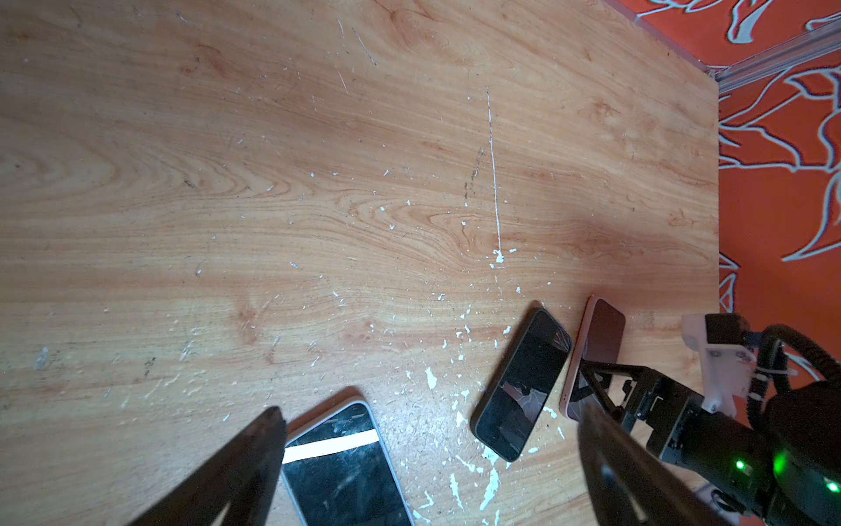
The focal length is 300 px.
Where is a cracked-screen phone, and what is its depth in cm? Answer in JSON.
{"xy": [524, 387], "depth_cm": 32.7}
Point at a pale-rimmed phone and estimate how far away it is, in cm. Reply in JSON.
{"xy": [336, 459], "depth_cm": 23.6}
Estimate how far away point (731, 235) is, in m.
0.618
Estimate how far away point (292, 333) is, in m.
0.234
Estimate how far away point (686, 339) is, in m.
0.306
